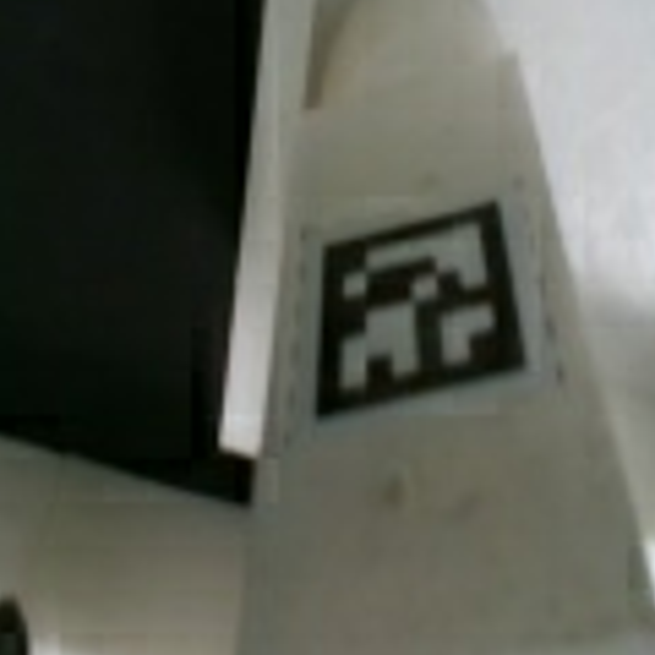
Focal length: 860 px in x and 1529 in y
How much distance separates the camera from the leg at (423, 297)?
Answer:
9.0 centimetres.
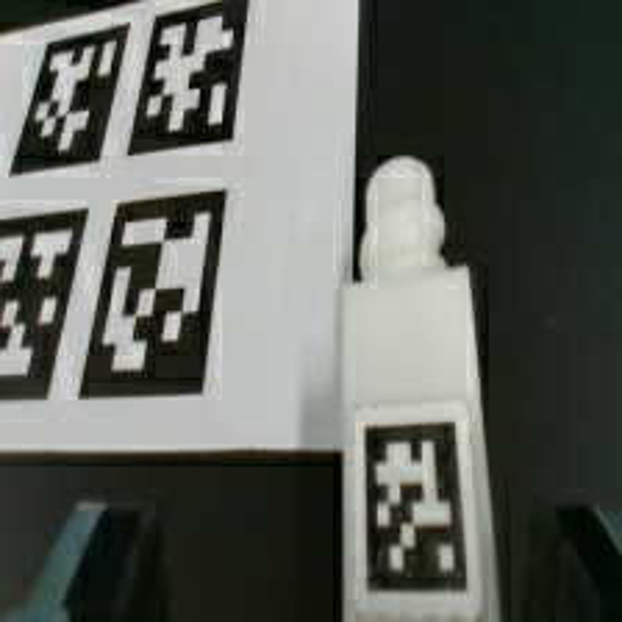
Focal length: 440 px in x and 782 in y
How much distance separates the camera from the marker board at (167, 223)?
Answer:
16.3 centimetres.
